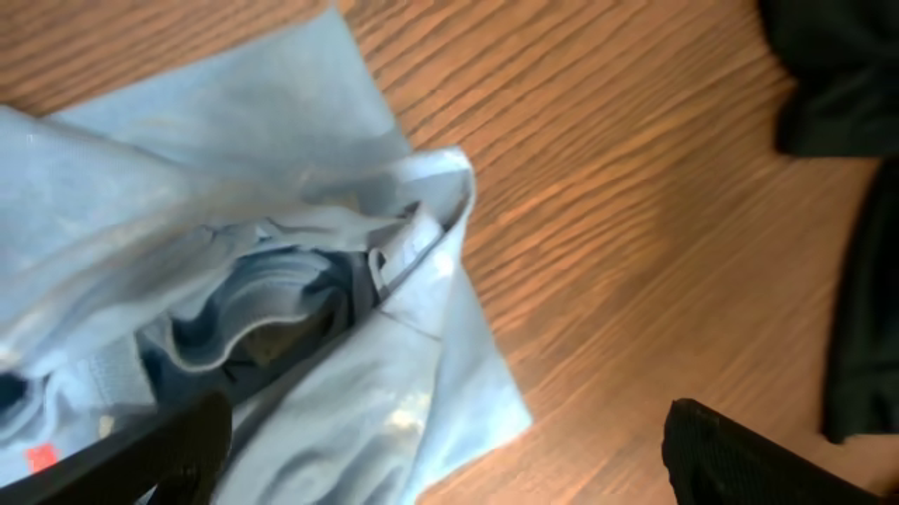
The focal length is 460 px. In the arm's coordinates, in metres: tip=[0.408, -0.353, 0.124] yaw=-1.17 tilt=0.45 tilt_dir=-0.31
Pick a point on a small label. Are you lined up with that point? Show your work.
Small label: pixel (402, 251)
Spot straight below the gripper: (387, 324)
Error right in the image ~ 0.006 m
Error up in the image ~ 0.026 m
Image right, in the arm's axes = (cos(yaw), sin(yaw)) = (cos(-1.17), sin(-1.17)) = (0.390, -0.921)
Image up, in the arm's axes = (-sin(yaw), cos(yaw)) = (0.921, 0.390)
Move = error right * image right + error up * image up = 0.006 * (0.390, -0.921) + 0.026 * (0.921, 0.390) = (0.026, 0.005) m
Target = tip + move = (0.408, -0.353) + (0.026, 0.005) = (0.434, -0.348) m
Distance to move = sqrt(0.026**2 + 0.005**2) = 0.026 m
Lined up (within 0.02 m)? 0.026 >= 0.02, so no
